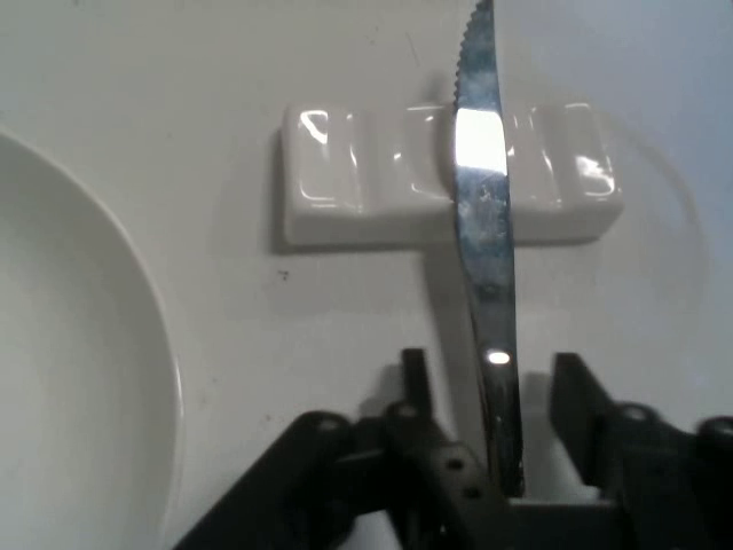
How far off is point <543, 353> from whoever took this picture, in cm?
Around 20.2 cm.
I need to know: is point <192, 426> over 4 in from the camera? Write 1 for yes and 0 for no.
1
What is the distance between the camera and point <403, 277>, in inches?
Looks like 8.1 in.
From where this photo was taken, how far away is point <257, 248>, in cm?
That's 20.6 cm.
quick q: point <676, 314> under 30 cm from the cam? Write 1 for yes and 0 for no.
1
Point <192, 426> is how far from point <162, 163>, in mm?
Just about 81 mm.
